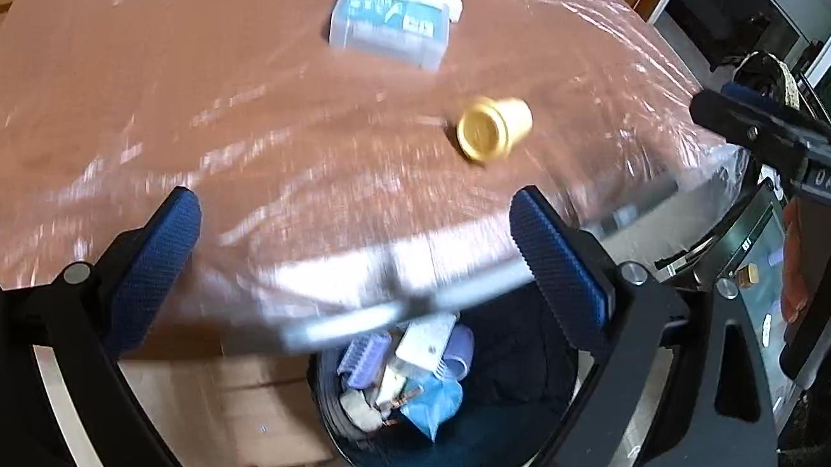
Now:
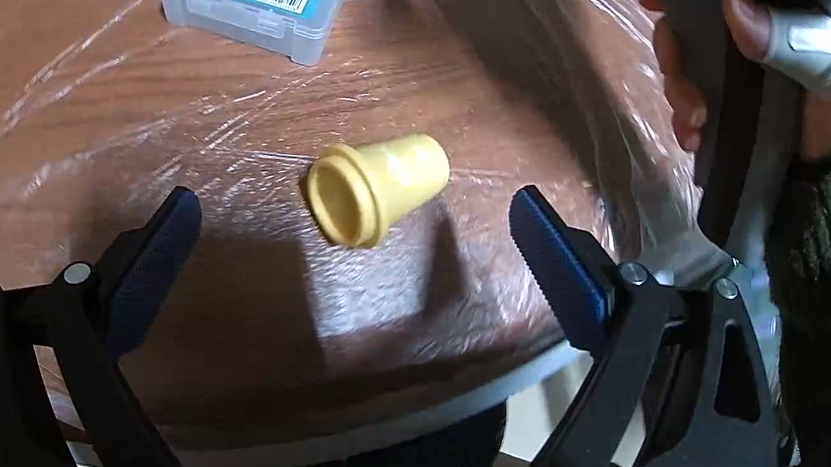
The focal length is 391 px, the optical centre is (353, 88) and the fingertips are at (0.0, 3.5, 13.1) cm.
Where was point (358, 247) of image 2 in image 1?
[492, 160]
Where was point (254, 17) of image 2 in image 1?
[402, 39]
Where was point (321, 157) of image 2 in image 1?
[468, 109]
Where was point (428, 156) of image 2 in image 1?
[521, 109]
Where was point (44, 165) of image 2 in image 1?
[262, 136]
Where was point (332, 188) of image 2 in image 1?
[476, 125]
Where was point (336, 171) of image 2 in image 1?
[480, 113]
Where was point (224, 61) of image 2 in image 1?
[378, 69]
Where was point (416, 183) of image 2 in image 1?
[517, 126]
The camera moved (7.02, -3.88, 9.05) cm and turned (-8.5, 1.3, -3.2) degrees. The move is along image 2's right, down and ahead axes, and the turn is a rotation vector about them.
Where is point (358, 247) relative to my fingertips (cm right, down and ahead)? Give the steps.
In image 1: (492, 160)
Lens distortion: small
Without the rotation = (492, 160) rotated by (8.5, -1.3, 3.2) degrees = (477, 108)
Disparity in y = 108 - 247 = -139 px
Pixels from centre = 108 - 88 = 20 px
Depth = (focal length · move down - pixels from centre · move ahead) / disparity = (391 · (-3.88) - 20 · 9.05) / (-139) = (-1517.08 - 181) / (-139) = -1698.08 / (-139) = 12.2 cm
Right of the camera ≈ 0.2 cm
Down from the camera ≈ 5.3 cm
Offset = (right, down, depth) - fingertips = (0.2, 5.3, 12.2) - (0.0, 3.5, 13.1) = (0.2, 1.8, -0.9) cm
Would the fingertips close on that exact spot? maybe
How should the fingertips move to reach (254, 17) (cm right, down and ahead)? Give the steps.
In image 1: (402, 39)
Lens distortion: small
Without the rotation = (402, 39) rotated by (8.5, -1.3, 3.2) degrees = (399, -19)
Disparity in x = 399 - 254 = 145 px
Pixels from centre = 399 - 353 = 46 px
Depth = (focal length · move right - pixels from centre · move ahead) / disparity = (391 · 7.02 - 46 · 9.05) / 145 = (2744.82 - 416.3) / 145 = 2328.52 / 145 = 16.1 cm
Right of the camera ≈ -4.2 cm
Down from the camera ≈ -3.0 cm
Offset = (right, down, depth) - fingertips = (-4.2, -3.0, 16.1) - (0.0, 3.5, 13.1) = (-4.2, -6.5, 3.0) cm
Would the fingertips close on that exact spot? no
